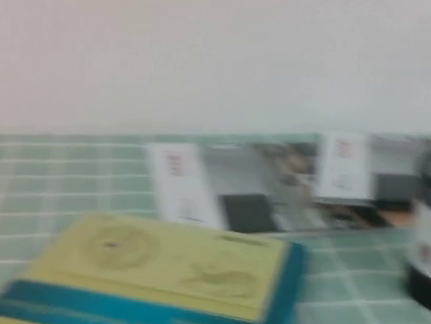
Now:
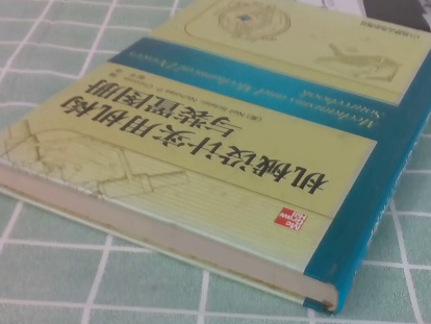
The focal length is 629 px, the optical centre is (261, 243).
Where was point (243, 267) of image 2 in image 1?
out of view
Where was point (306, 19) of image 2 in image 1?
[171, 239]
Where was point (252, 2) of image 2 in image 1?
[119, 227]
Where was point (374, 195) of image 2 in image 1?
out of view
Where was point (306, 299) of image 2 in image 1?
out of view
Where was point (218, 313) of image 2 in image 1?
out of view
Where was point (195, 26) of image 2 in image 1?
[66, 260]
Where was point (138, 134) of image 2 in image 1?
out of view
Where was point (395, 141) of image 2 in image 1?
out of view
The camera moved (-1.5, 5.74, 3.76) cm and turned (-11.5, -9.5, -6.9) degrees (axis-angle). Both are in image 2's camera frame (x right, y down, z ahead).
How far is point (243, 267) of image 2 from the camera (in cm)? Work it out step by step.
In image 1: out of view, so can't triangulate
Depth by eye ≈ 29.4 cm
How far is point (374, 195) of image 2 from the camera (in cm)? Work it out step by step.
In image 1: out of view, so can't triangulate
Depth by eye ≈ 32.4 cm
